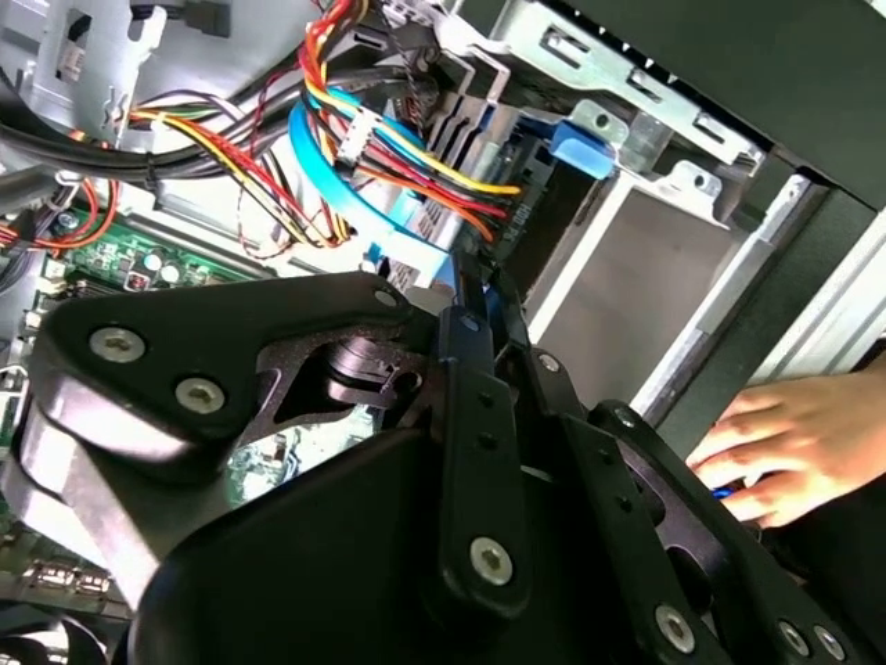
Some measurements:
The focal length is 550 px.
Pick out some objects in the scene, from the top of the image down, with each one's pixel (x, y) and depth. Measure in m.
1. black cable: [414, 111]; 0.250 m
2. black cable: [21, 129]; 0.185 m
3. white cable connector: [362, 129]; 0.135 m
4. blue plastic latch: [569, 144]; 0.145 m
5. green circuit board: [125, 258]; 0.281 m

